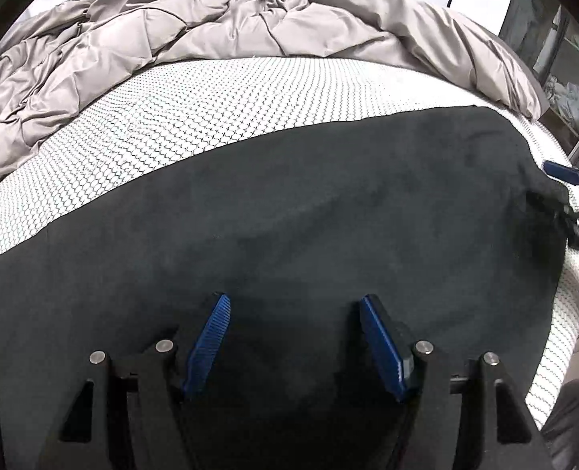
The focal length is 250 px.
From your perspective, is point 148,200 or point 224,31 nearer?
point 148,200

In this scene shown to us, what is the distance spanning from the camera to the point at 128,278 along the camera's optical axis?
0.463ft

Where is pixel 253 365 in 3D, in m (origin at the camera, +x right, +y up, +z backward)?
(-0.020, -0.071, -0.120)

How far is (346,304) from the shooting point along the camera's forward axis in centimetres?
13.4

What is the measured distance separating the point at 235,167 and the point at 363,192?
0.326ft

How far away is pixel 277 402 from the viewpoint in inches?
4.26

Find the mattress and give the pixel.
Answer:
[173, 114]

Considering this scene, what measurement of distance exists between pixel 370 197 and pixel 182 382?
162 mm

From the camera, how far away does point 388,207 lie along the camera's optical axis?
168 mm

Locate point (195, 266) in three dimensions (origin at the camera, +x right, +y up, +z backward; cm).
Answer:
(-5.9, -2.0, -14.8)

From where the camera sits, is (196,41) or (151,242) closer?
(151,242)

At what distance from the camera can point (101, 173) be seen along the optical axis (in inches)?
7.56

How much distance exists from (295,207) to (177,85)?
0.297m

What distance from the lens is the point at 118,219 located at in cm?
16.1

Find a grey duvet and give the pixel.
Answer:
[181,34]

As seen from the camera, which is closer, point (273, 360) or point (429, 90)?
point (273, 360)

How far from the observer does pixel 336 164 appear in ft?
0.622

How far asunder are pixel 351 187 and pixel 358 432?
16.3 cm

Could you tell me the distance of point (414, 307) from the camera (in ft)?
0.415

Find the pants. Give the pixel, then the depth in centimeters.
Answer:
(301, 230), 15.9 centimeters
